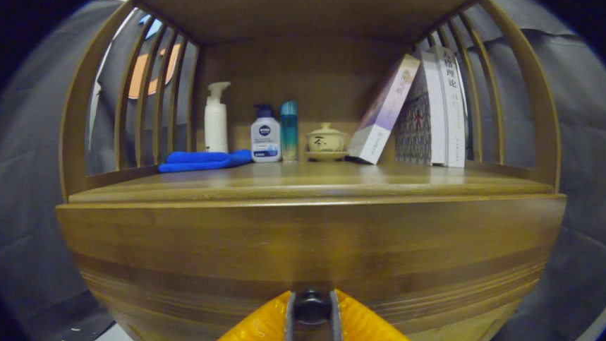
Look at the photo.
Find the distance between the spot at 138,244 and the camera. About 13.5 cm
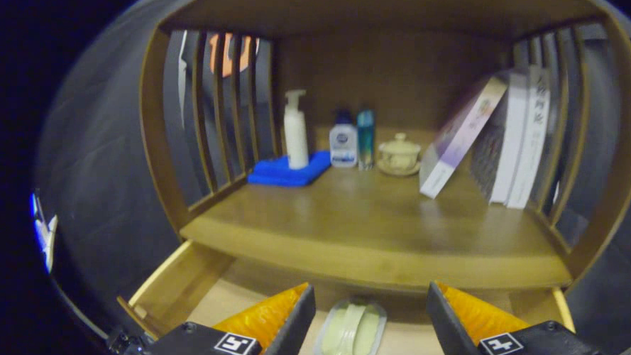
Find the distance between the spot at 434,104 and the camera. About 38.9 cm
